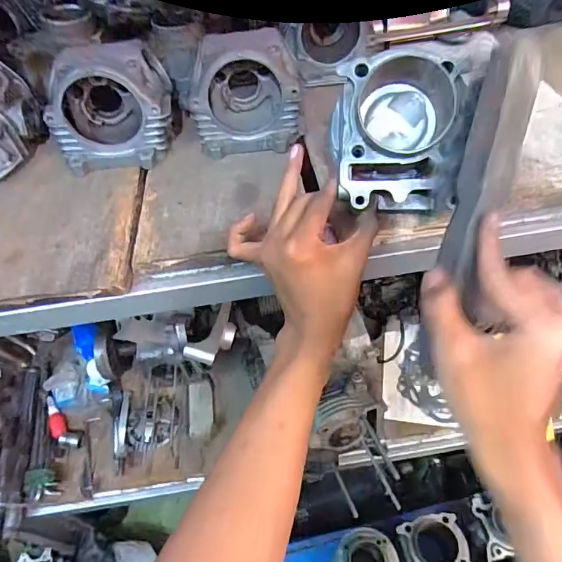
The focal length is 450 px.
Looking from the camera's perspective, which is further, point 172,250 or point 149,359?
point 149,359

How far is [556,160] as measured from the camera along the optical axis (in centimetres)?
44.8

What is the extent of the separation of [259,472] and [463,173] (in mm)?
253

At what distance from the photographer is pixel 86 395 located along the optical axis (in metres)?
0.918

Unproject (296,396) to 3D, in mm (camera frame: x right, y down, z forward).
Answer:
(12, 88, 344)

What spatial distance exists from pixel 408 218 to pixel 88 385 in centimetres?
76.5

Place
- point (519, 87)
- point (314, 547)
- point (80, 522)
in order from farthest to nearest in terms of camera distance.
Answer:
point (80, 522) > point (314, 547) > point (519, 87)

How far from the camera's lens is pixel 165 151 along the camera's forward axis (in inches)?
19.94

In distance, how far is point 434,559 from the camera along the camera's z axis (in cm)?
69.3

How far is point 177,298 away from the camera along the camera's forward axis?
408mm

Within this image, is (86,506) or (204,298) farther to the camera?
(86,506)

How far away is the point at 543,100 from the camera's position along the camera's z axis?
0.528 metres

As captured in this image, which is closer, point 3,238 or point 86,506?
point 3,238

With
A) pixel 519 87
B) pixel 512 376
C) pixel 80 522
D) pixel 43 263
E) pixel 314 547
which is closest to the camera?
pixel 512 376

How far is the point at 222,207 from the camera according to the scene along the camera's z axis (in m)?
0.437

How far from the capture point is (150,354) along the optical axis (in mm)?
817

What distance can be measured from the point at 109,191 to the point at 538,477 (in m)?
0.438

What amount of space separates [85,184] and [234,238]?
0.203 metres

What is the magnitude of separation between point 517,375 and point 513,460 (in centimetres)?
5.0

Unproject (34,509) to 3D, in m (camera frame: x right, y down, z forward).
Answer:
(-0.446, 0.415, 0.815)

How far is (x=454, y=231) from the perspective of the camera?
0.980 ft

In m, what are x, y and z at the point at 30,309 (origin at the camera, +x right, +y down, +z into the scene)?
(-0.212, 0.024, 0.380)

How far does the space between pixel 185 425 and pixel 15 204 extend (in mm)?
559
